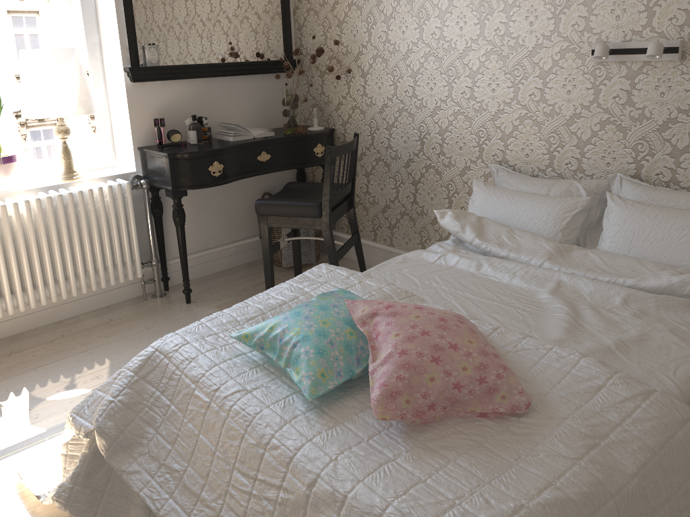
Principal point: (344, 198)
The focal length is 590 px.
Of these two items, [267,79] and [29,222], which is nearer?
[29,222]

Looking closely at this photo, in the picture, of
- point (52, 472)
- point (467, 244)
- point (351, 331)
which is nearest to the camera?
point (351, 331)

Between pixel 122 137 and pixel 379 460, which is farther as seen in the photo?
pixel 122 137

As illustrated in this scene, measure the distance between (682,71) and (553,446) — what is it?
1.61 meters

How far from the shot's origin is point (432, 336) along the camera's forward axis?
132 cm

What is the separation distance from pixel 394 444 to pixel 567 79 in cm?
183

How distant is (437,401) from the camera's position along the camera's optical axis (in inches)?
49.3

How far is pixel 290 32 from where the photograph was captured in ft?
12.2

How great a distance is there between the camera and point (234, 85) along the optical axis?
11.6 feet

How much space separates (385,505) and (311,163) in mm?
2556

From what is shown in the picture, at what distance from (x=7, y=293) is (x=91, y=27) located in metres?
1.43

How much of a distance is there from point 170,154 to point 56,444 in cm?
139

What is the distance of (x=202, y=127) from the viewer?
3.26 meters

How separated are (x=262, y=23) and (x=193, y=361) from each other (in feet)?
8.23

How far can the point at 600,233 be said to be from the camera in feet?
7.67

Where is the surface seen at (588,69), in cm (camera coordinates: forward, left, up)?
(242, -99, 53)

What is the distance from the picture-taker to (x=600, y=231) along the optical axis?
92.5 inches

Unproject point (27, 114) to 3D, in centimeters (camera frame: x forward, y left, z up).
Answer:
(284, 152, 40)

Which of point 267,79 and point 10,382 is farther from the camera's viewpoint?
point 267,79

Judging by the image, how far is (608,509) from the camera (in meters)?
1.05

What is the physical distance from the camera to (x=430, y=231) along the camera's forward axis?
10.6ft

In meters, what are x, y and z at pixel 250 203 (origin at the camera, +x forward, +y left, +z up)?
(3.73, 0.59, -0.03)

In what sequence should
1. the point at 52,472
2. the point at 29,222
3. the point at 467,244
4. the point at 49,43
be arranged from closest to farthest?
1. the point at 52,472
2. the point at 467,244
3. the point at 29,222
4. the point at 49,43
